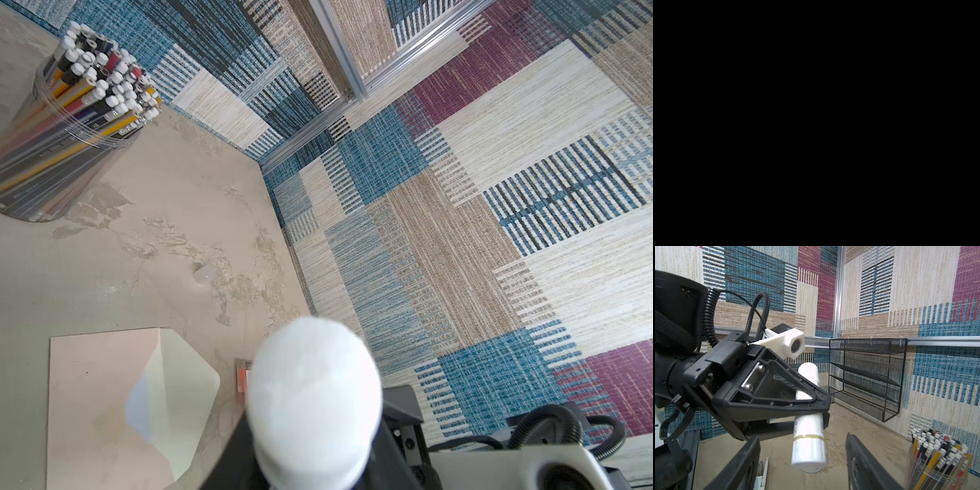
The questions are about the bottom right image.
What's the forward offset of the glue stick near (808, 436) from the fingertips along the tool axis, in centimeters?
0.7
